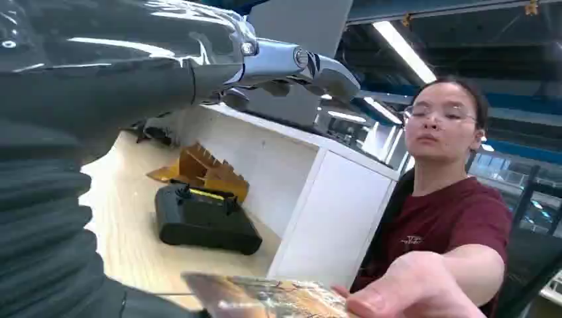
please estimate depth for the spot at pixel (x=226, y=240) Around 496 mm
